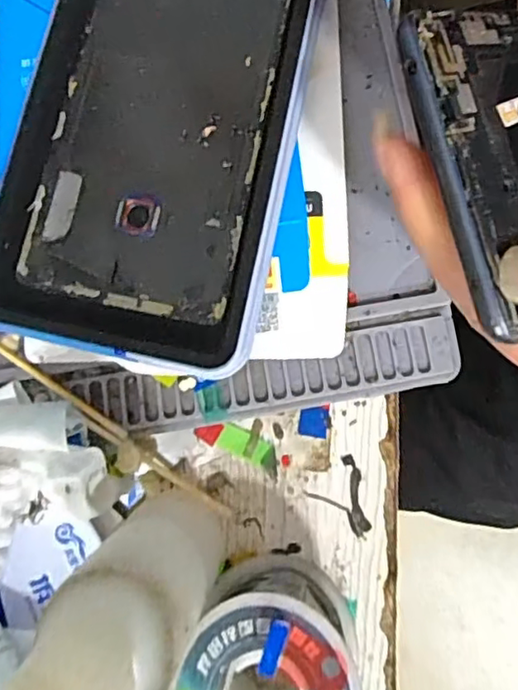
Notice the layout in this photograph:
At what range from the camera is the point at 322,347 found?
207 mm

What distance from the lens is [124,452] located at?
0.218 metres

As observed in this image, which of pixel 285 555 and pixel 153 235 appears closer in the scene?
pixel 153 235

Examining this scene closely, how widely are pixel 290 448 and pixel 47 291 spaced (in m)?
0.102

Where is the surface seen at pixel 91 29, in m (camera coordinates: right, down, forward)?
(-0.064, -0.119, 0.194)

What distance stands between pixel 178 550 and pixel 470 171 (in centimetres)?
13.1

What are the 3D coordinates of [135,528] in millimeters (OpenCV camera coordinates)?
(-35, 49, 190)

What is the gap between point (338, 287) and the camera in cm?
20.2

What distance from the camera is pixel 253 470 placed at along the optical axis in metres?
0.222

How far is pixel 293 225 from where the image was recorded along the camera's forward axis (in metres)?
0.199

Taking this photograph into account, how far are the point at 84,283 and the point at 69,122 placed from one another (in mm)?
60

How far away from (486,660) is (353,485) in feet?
2.924

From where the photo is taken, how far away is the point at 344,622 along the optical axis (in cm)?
21.9

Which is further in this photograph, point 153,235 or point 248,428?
point 248,428

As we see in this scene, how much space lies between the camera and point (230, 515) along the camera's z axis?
223mm

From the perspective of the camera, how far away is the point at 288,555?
0.726 feet

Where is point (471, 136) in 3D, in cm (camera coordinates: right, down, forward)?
(4.6, -4.5, 11.4)

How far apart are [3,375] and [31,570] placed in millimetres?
65

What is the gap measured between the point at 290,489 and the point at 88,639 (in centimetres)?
8.9

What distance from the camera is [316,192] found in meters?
0.200
